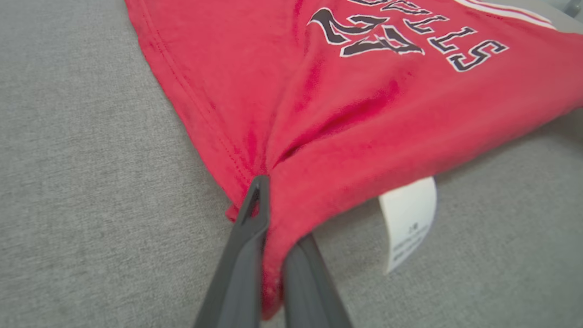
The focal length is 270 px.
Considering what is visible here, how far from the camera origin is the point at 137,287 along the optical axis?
0.370ft

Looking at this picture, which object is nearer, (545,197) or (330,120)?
(330,120)

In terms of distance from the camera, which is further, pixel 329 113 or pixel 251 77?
pixel 251 77

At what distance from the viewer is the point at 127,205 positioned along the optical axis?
0.13 metres

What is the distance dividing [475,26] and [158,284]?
361 mm

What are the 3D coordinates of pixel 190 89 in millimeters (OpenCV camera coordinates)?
(-67, -49, 172)

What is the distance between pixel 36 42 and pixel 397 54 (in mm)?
286

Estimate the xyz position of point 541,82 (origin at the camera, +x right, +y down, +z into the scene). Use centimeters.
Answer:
(20.0, -6.5, 21.4)

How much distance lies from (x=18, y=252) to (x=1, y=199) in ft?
0.10

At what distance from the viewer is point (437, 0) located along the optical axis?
1.054 feet

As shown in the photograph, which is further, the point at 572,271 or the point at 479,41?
the point at 479,41

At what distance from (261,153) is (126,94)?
0.335 feet

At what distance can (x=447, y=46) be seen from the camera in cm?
24.5

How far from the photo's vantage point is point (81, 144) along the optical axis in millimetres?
142

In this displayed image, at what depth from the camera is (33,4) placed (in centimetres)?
22.3

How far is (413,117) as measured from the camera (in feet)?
0.52

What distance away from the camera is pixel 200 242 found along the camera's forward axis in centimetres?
12.7
